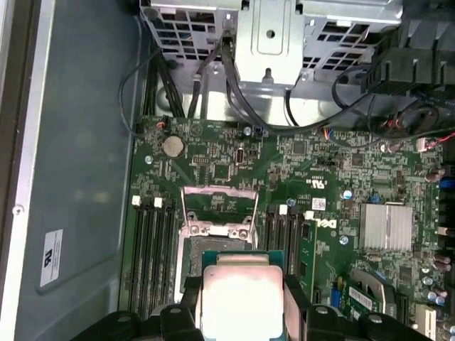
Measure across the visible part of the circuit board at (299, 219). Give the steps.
True span: about 29.9 cm
Edges: (127, 216), (435, 222)
Span in the image = sqrt((435 - 127)^2 + (222 - 216)^2) = 308 px
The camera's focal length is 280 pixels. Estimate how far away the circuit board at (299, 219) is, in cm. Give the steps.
Depth = focal length * true span / span in the image = 280 * 29.9 / 308 = 27.2 cm
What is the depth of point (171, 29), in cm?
23.6
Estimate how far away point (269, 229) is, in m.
0.268
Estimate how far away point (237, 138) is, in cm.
27.8
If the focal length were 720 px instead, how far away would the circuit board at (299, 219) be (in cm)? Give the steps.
Depth = focal length * true span / span in the image = 720 * 29.9 / 308 = 69.9 cm
